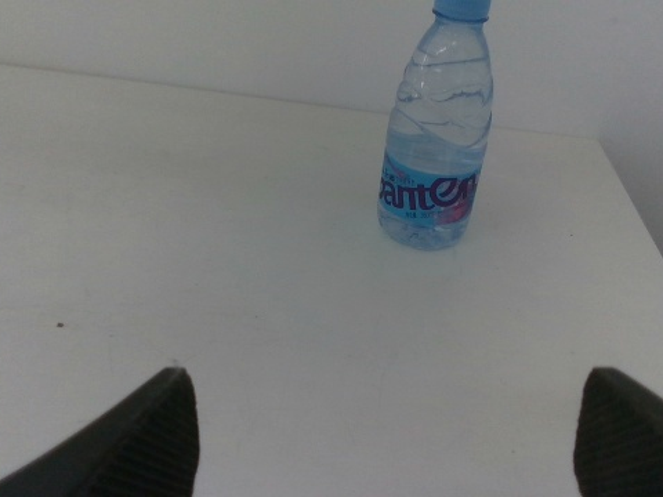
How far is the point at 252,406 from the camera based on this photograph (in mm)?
301

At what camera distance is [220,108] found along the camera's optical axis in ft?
1.96

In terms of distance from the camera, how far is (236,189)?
0.47 metres

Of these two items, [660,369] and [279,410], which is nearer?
[279,410]

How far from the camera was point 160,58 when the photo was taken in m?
0.62

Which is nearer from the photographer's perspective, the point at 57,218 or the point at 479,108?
the point at 479,108

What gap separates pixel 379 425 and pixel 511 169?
12.92 inches

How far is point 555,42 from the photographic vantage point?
58.1 centimetres

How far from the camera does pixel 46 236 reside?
1.309 feet

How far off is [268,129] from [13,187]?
21.8 centimetres

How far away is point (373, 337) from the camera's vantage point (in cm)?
35.0

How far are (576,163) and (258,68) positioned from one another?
12.46 inches

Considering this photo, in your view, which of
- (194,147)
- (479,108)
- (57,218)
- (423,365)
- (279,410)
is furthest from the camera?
(194,147)

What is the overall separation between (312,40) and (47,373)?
1.330 feet

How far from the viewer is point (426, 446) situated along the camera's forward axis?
291mm

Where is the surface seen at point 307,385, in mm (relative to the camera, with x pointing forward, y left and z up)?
(316, 12, -70)

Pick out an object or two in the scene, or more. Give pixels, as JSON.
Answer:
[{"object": "water bottle", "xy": [439, 131]}]

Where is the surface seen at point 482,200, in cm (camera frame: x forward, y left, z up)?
(49.7, -12.1, 3.8)
